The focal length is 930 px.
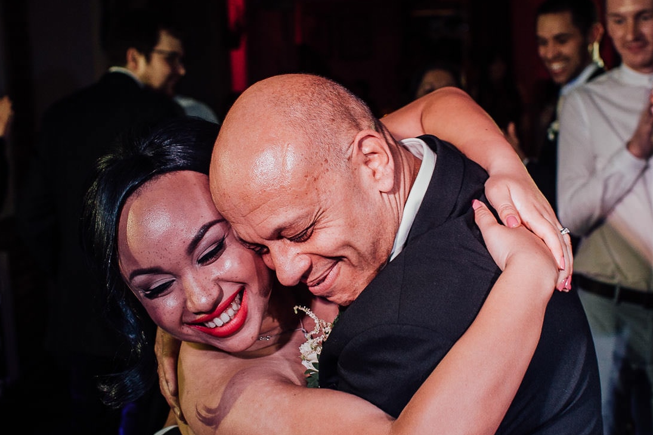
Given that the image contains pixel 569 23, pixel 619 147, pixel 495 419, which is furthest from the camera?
pixel 569 23

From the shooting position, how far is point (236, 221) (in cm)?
126

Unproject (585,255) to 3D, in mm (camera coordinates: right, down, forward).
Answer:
(804, 118, 2892)

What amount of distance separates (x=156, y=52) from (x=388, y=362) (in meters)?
2.41

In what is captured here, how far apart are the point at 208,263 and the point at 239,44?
8691 millimetres

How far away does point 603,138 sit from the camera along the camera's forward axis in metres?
2.89

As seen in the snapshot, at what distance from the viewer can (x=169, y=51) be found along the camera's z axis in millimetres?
3382

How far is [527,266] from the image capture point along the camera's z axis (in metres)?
1.17

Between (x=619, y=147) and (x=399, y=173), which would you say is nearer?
(x=399, y=173)

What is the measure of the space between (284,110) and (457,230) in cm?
29

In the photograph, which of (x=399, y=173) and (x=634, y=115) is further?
(x=634, y=115)

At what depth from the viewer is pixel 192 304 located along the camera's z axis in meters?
1.42

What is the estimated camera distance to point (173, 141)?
4.96 ft

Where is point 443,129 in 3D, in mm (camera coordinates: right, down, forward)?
(209, -157, 1664)

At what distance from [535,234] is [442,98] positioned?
0.59 m

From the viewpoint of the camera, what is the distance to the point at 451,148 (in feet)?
4.64

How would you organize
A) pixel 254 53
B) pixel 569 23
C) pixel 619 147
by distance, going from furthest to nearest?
pixel 254 53 > pixel 569 23 > pixel 619 147

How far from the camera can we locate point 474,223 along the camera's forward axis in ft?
4.29

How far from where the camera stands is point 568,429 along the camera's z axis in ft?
4.28

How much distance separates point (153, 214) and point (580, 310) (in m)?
0.66

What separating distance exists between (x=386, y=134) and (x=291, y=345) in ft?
1.54

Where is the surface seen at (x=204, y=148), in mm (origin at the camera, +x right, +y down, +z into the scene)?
(-200, -113, 1524)

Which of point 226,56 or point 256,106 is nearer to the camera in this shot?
point 256,106
